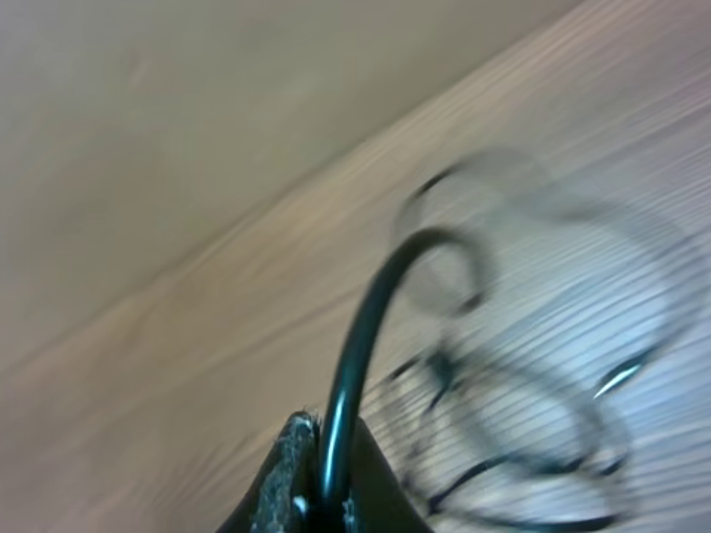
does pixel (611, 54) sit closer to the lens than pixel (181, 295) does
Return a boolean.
true
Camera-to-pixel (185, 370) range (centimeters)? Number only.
57.3
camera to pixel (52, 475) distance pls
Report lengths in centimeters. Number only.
62.9
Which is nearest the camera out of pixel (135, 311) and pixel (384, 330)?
pixel (384, 330)
